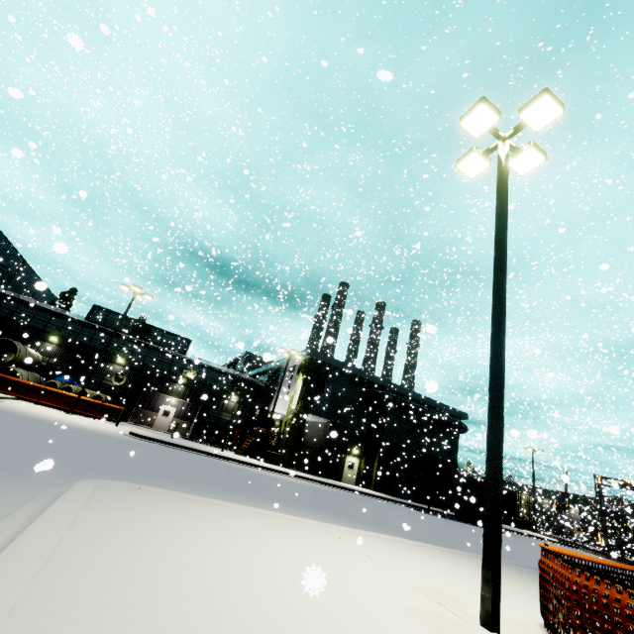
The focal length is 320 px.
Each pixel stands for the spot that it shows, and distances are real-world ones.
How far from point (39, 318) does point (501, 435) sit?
3851 centimetres

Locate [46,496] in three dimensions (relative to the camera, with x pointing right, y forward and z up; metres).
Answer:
(-4.32, 5.06, -2.87)

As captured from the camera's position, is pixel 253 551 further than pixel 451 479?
No

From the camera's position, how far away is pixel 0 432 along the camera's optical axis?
9.59 meters

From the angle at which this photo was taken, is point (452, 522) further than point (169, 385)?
No

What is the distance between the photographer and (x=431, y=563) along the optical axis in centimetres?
711

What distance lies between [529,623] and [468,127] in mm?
9915

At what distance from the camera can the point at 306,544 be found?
5742mm

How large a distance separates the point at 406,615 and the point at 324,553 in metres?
1.97

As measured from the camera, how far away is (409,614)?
12.9 feet

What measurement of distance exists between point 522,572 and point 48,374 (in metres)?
36.8

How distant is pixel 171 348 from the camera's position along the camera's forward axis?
3469cm

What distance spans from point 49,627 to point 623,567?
9215 millimetres

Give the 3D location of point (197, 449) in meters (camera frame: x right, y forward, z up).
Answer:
(-7.84, 20.81, -8.68)

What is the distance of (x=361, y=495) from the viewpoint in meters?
24.4

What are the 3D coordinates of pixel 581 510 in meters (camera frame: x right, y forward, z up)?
(51.17, 61.44, -37.53)

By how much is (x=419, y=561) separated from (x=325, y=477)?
23680 millimetres

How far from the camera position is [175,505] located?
5891mm

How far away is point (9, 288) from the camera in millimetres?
41406

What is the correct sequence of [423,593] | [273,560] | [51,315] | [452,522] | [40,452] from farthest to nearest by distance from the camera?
[51,315] → [452,522] → [40,452] → [423,593] → [273,560]

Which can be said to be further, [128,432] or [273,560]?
[128,432]

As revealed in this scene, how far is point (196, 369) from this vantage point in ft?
115

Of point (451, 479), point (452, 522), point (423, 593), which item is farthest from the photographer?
point (451, 479)
